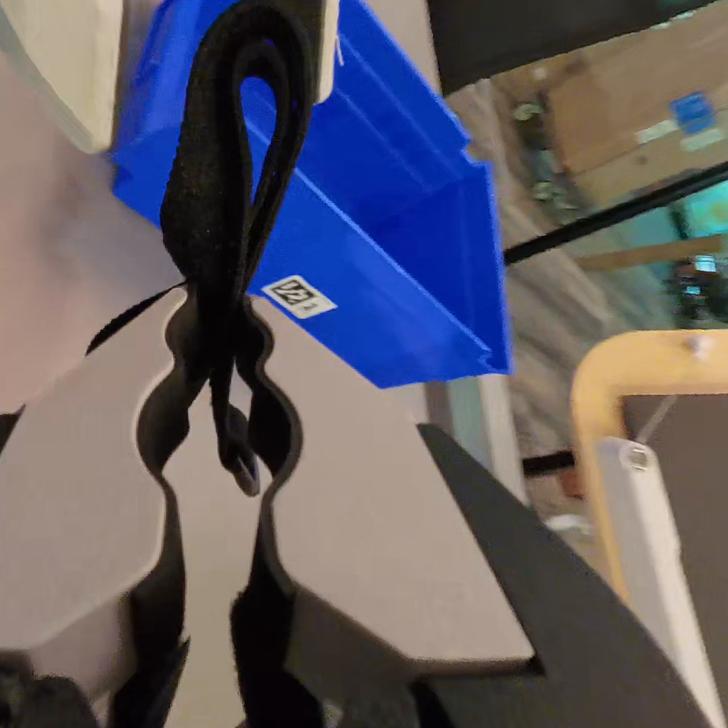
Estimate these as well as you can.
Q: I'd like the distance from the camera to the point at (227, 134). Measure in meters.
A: About 0.121 meters.
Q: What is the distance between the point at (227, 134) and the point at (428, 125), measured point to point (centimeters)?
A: About 44.8 centimeters.
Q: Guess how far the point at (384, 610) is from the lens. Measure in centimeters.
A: About 7.0 centimeters.
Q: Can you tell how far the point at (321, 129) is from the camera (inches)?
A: About 20.7 inches.
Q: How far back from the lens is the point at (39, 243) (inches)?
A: About 11.3 inches.
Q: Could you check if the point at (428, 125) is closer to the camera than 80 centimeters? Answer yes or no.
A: Yes.
